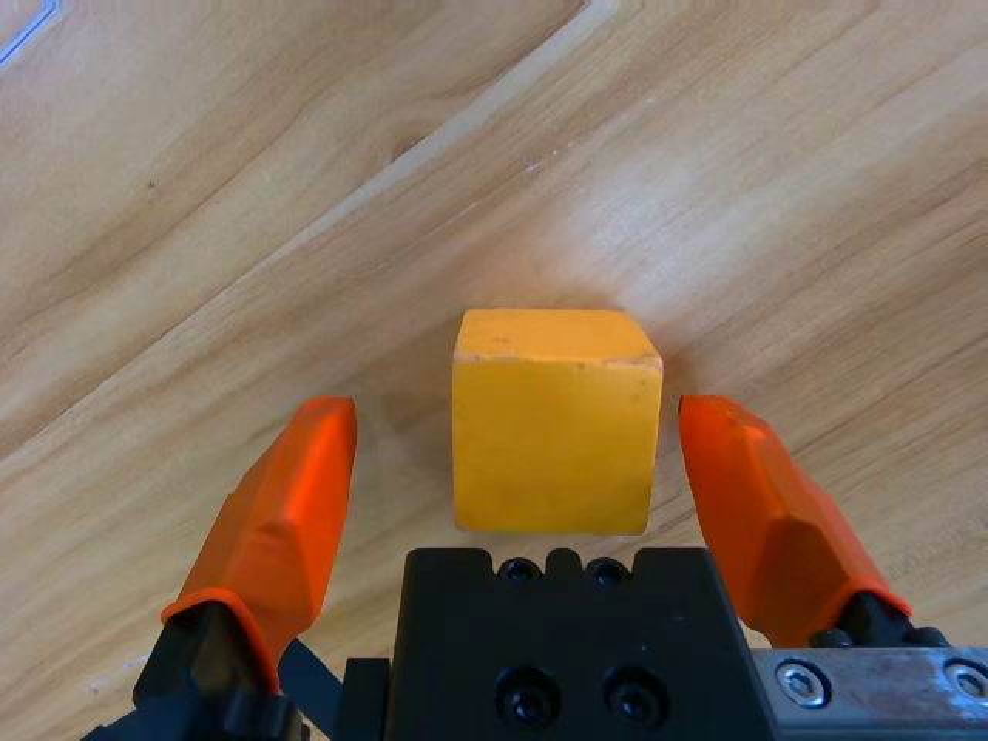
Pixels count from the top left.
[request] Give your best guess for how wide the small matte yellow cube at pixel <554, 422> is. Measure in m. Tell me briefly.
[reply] That'd be about 0.040 m.
